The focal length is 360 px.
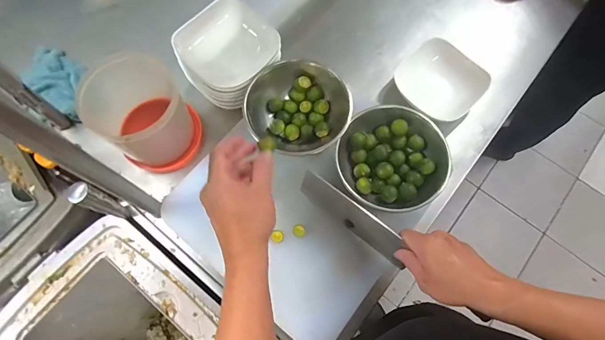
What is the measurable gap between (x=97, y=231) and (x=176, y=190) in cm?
28.8

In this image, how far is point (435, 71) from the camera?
0.660 m

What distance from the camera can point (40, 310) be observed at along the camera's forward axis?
0.708m

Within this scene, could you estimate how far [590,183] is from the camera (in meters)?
1.518

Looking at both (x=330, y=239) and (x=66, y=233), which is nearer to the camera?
(x=330, y=239)

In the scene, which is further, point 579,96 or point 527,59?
point 579,96

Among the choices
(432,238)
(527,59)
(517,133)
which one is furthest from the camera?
(517,133)

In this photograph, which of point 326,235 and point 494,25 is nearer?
point 326,235

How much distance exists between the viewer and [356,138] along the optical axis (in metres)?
0.577

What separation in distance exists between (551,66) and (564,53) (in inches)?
2.46

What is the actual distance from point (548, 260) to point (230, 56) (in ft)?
4.901

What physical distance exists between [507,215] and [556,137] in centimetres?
40.9

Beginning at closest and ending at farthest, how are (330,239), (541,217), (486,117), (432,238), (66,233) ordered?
(432,238), (330,239), (486,117), (66,233), (541,217)

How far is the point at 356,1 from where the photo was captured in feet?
2.388

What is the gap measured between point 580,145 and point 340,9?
1445 millimetres

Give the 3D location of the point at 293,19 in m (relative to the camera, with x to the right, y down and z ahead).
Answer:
(-0.018, -0.300, 0.709)

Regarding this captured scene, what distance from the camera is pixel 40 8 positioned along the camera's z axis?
2.565 feet

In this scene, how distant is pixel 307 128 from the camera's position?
60.5cm

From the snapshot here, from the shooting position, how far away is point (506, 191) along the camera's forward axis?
162.5 cm

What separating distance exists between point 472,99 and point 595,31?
2.077ft

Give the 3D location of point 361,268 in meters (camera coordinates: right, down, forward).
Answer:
(0.094, 0.156, 0.564)

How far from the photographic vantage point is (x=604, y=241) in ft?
4.728

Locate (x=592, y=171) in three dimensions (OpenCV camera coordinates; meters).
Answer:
(1.248, 0.007, 1.529)
